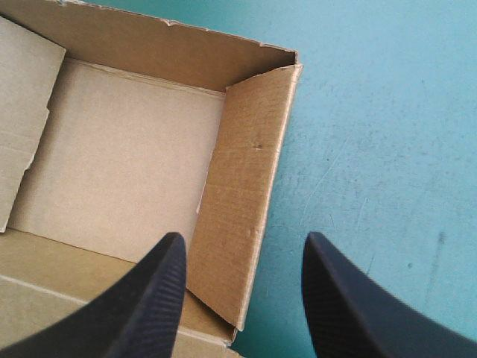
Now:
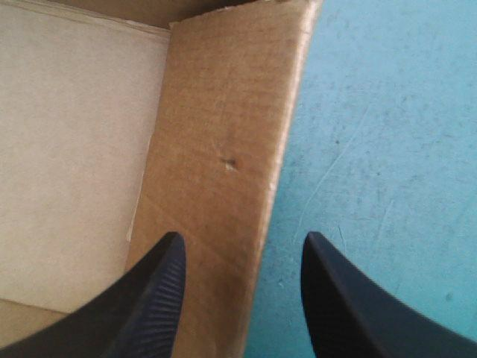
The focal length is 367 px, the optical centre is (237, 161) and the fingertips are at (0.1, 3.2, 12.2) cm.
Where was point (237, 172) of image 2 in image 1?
[262, 149]
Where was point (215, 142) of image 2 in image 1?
[250, 139]
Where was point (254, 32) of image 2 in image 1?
[270, 84]
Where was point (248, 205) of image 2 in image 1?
[266, 161]
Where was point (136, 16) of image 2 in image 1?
[205, 84]
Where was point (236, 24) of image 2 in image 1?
[262, 82]
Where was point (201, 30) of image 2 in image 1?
[244, 87]
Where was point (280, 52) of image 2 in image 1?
[282, 91]
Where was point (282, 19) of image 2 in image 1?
[283, 76]
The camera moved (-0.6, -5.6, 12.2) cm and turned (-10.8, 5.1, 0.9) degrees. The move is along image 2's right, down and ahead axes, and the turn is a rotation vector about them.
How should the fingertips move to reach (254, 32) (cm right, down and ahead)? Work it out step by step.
Same point in image 1: (270, 84)
Lens distortion: small, but there's too little parallax to triangulate reliably
Depth by eye ≈ 13.0 cm
Right of the camera = (x - centre x) × depth / focal length = (254 - 237) × 13.0 / 367 = 0.6 cm
Down from the camera = (y - centre y) × depth / focal length = (32 - 161) × 13.0 / 367 = -4.6 cm
Offset = (right, down, depth) - fingertips = (0.6, -4.6, 13.0) - (0.1, 3.2, 12.2) = (0.5, -7.8, 0.8) cm
Between the fingers? no
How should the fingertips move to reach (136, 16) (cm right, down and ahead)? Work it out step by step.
Same point in image 1: (205, 84)
Lens distortion: small
Corrected for the turn = (205, 84) rotated by (10.8, -5.1, -0.9) degrees = (167, 7)
Disparity in x = 167 - 136 = 31 px
Pixels from centre = 167 - 237 = -70 px
Depth = (focal length × move right - pixels from centre × move ahead) / disparity = (367 × (-0.6) - (-70) × 12.2) / 31 = (-220.2 - (-854)) / 31 = 633.8 / 31 = 20.4 cm
Right of the camera = (x - centre x) × depth / focal length = (136 - 237) × 20.4 / 367 = -5.6 cm
Down from the camera = (y - centre y) × depth / focal length = (16 - 161) × 20.4 / 367 = -8.1 cm
Offset = (right, down, depth) - fingertips = (-5.6, -8.1, 20.4) - (0.1, 3.2, 12.2) = (-5.7, -11.3, 8.2) cm
Between the fingers? no
